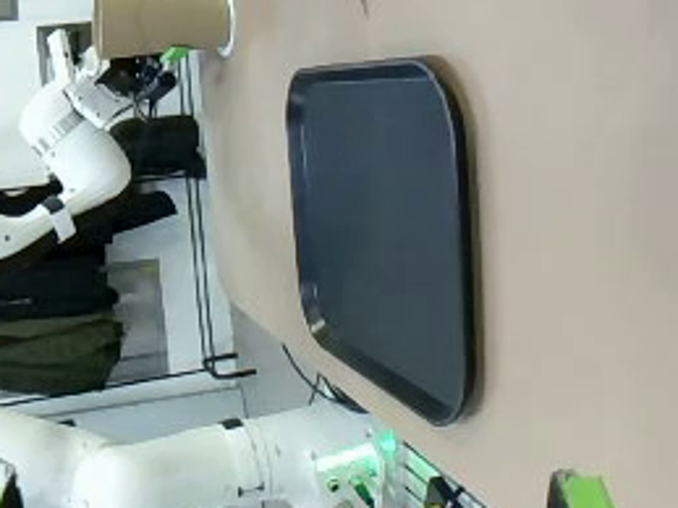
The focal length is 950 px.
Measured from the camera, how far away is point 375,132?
2.442ft

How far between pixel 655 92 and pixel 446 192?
22.4cm

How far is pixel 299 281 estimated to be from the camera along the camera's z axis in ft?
3.088

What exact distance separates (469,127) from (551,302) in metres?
0.133

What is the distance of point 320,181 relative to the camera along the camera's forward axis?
881mm

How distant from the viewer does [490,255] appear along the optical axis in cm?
61.1

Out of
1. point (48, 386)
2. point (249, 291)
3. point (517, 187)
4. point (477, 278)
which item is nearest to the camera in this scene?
point (517, 187)

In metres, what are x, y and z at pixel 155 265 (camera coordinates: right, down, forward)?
(-0.883, 0.058, 4.529)

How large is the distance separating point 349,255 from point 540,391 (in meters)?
0.302

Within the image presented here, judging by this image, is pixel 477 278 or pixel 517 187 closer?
pixel 517 187

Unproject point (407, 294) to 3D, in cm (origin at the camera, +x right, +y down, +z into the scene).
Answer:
(5.3, 3.1, 72.9)

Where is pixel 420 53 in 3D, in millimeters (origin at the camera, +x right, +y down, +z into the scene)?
(58, -141, 661)

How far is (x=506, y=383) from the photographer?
61.0cm

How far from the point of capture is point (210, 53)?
3.925ft

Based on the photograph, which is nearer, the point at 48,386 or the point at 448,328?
the point at 448,328

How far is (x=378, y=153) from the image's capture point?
742 mm

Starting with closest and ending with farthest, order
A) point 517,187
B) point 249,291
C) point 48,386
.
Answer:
point 517,187, point 249,291, point 48,386

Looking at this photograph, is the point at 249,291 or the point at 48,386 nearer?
the point at 249,291

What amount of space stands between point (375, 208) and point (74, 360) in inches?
144.88

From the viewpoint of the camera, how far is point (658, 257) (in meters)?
0.452

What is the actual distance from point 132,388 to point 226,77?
3.597 m

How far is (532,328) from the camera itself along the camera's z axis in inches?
22.48

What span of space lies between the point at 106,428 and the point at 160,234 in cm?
99.1
